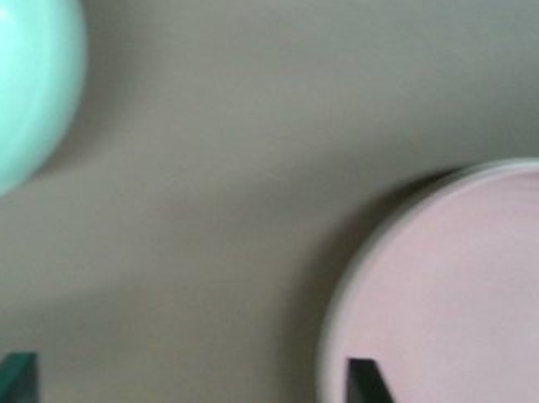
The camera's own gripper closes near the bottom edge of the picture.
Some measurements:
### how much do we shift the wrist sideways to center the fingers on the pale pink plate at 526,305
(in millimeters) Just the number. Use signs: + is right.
158

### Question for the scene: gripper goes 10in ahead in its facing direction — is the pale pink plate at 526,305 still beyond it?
No

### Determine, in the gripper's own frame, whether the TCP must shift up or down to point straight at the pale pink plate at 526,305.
down

